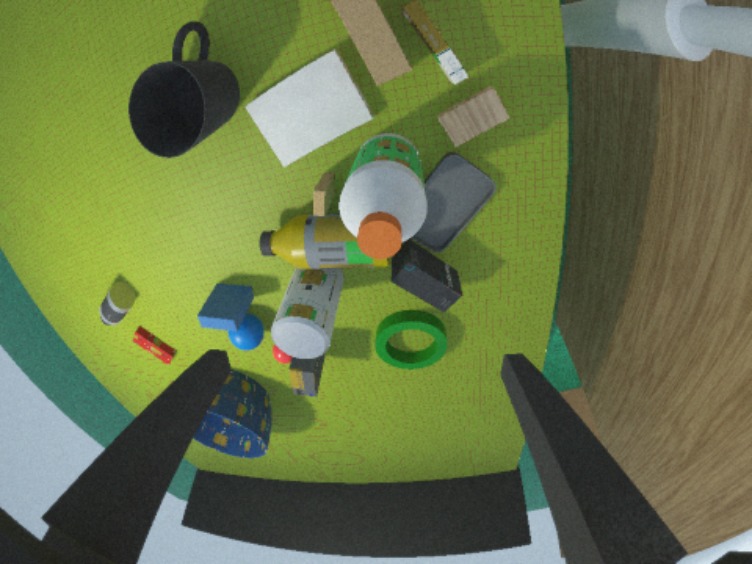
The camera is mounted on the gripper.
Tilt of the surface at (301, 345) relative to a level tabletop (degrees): 0°
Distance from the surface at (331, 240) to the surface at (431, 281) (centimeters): 12cm
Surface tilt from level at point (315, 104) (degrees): 0°
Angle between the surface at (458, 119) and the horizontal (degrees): 1°
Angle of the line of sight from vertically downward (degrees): 38°
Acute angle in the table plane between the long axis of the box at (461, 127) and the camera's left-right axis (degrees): 35°
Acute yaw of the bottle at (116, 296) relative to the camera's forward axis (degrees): 49°
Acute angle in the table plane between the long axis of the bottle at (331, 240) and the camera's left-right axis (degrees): 4°
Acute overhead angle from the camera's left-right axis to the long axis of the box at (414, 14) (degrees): 54°
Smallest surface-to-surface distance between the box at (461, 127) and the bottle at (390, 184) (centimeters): 4cm
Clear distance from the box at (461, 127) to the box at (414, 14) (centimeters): 2cm
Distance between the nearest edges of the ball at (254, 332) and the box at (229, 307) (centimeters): 2cm
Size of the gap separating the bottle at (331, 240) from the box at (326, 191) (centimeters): 1cm
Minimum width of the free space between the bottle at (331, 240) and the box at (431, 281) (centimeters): 1cm
